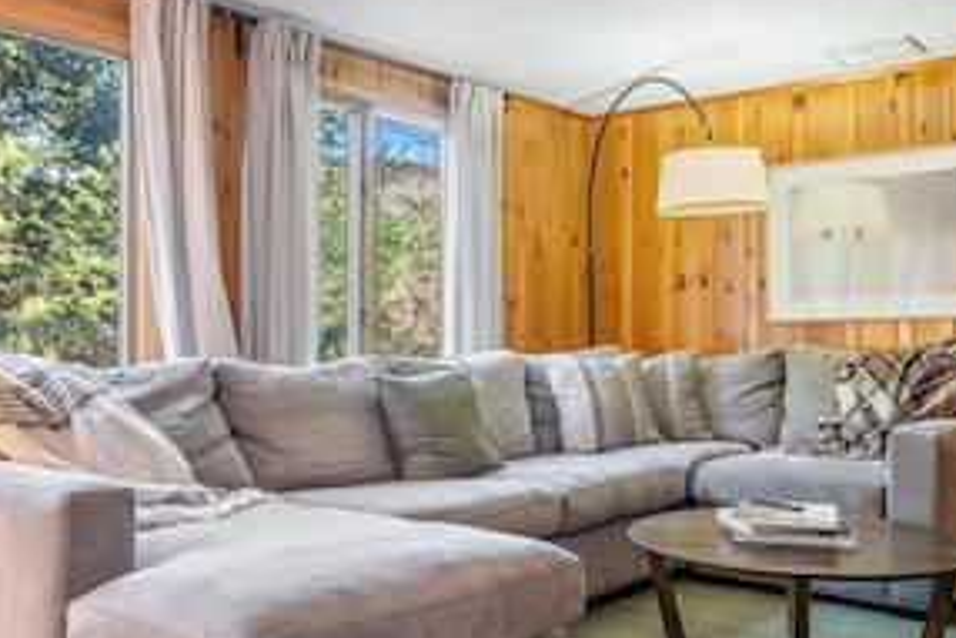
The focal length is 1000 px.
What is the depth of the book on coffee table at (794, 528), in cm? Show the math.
Endpoints: (718, 523), (852, 527)
True span ≈ 35.6 cm
Span in pixels = √((852 − 718)² + (527 − 523)²) = 134 px
Distance = focal length × true span ÷ span in pixels = 1000 × 35.6 ÷ 134 = 265.7 cm
